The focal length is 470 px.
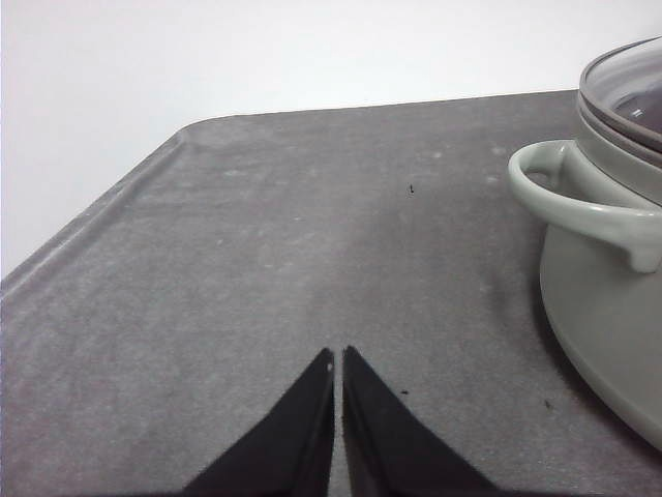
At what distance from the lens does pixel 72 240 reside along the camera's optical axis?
459 mm

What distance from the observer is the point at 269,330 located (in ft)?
1.058

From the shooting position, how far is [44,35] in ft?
2.341

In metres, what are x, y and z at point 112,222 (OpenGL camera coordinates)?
(-0.240, 0.027, -0.488)

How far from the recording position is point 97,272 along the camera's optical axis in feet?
1.340

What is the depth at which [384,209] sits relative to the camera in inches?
17.66

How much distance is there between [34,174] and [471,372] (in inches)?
31.39

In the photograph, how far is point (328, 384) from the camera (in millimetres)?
105

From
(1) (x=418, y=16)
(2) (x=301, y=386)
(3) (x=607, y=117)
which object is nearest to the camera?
(2) (x=301, y=386)

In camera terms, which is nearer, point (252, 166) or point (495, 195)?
point (495, 195)

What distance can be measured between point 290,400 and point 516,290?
0.874 feet

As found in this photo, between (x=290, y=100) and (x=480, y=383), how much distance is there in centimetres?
58.5

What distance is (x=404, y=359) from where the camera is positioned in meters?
0.286

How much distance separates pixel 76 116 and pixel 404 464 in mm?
863

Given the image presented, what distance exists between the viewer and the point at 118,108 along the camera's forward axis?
76.7cm

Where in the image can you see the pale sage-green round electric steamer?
(610, 249)

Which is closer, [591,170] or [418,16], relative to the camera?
[591,170]

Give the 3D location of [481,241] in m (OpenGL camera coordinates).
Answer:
(0.112, 0.005, -0.385)
